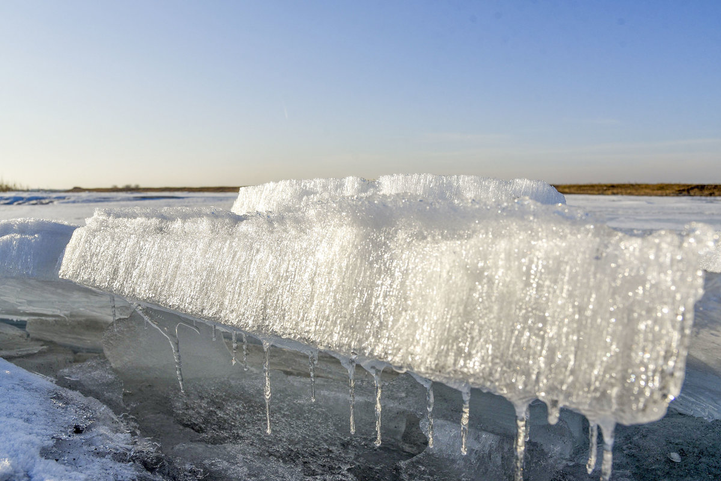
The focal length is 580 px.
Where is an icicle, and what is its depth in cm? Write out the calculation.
Pixel: (267, 383)
Edge pixels: (266, 340), (268, 433)
Span in pixels = sqrt((268 - 266)**2 + (433 - 340)**2) = 93 px
True span ~ 17.0 cm
Depth = focal length * true span / span in pixels = 580 * 17.0 / 93 = 106.0 cm
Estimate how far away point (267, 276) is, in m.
0.911
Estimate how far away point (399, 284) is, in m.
0.783
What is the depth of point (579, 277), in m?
0.678
